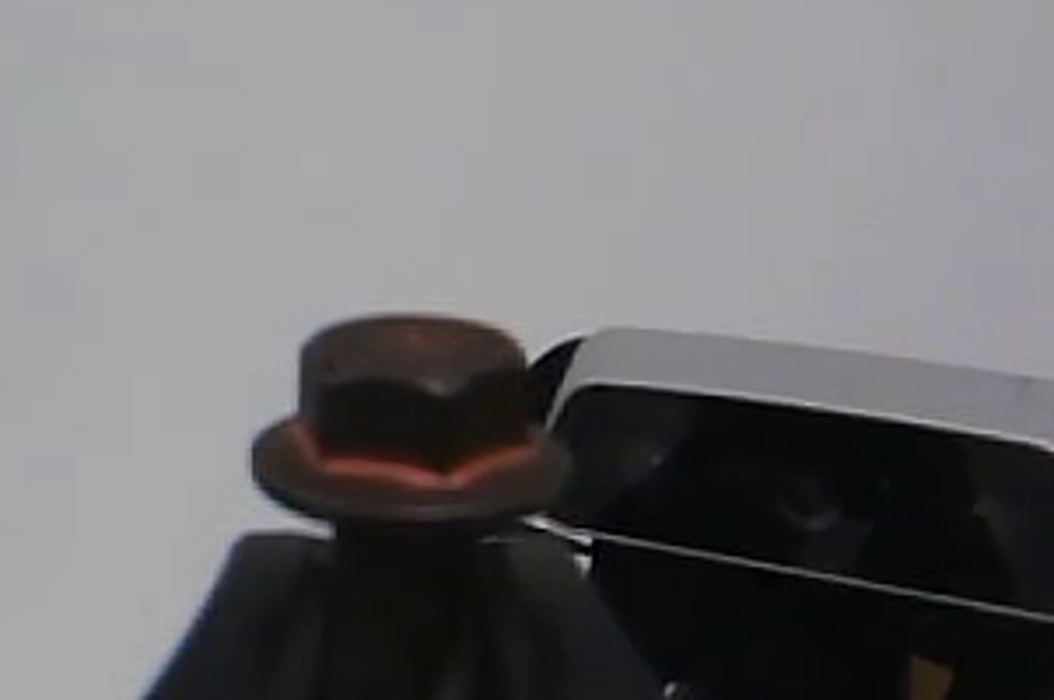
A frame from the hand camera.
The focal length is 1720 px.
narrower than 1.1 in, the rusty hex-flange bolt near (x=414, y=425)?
Yep
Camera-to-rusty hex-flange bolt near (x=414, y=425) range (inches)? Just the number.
4.3
